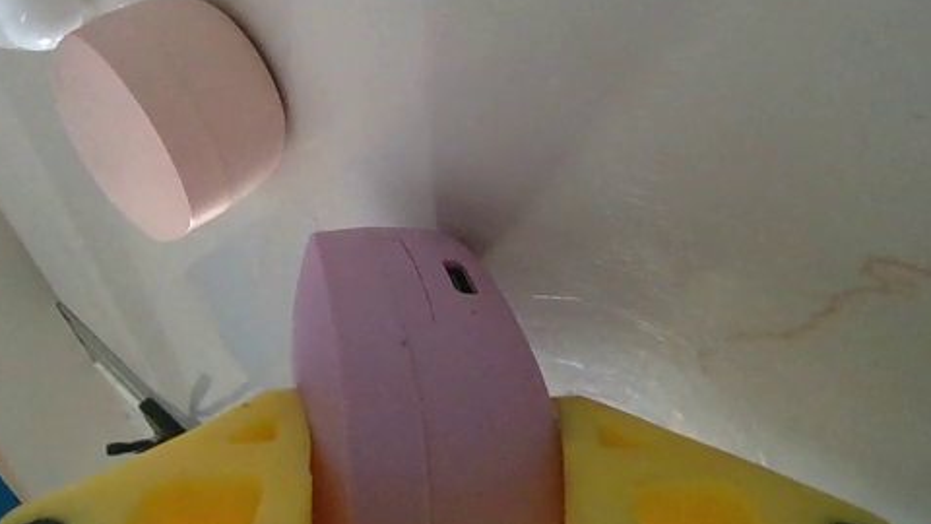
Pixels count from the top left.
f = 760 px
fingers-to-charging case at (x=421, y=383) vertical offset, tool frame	Up by 17 millimeters
